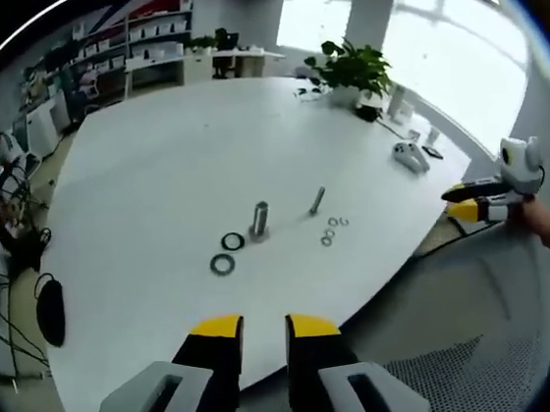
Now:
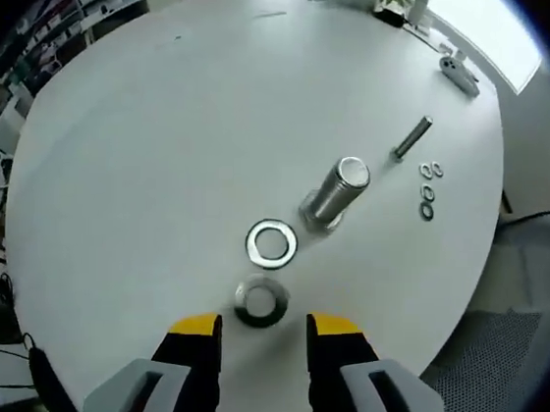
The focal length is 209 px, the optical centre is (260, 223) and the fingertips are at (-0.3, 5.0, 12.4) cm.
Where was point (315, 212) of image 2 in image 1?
[254, 230]
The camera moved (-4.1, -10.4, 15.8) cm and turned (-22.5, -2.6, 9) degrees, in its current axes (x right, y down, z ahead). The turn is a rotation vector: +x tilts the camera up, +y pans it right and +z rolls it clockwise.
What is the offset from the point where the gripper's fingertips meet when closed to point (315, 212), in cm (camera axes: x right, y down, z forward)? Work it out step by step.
Match in image 1: (254, 230)
Lens distortion: small
Corrected for the turn = (254, 230) rotated by (22.5, 2.6, -9) degrees = (258, 145)
Disparity in y = 145 - 212 = -67 px
Pixels from centre = 145 - 223 = -78 px
Depth = (focal length × move down - pixels from centre × move ahead) / disparity = (209 × (-10.4) - (-78) × 15.8) / (-67) = (-2173.6 - (-1232.4)) / (-67) = -941.2 / (-67) = 14.0 cm
Right of the camera = (x - centre x) × depth / focal length = (315 - 260) × 14.0 / 209 = 3.7 cm
Down from the camera = (y - centre y) × depth / focal length = (212 - 223) × 14.0 / 209 = -0.7 cm
From the fingertips = (right, down, depth) - fingertips = (3.7, -0.7, 14.0) - (-0.3, 5.0, 12.4) = (4.0, -5.7, 1.6) cm
Between the fingers? no
